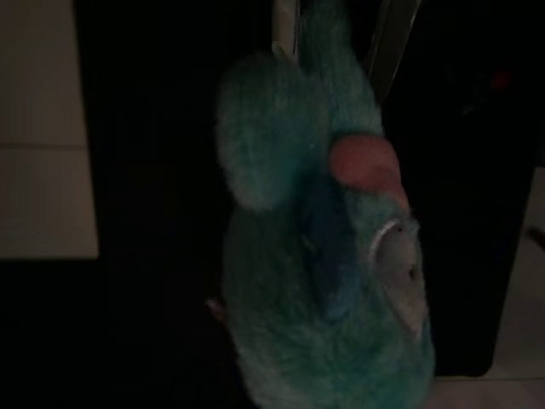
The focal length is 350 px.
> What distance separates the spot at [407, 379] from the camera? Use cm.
10.3 centimeters
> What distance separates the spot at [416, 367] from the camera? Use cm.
10.9 centimeters
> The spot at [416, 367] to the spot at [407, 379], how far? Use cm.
0.9 centimeters
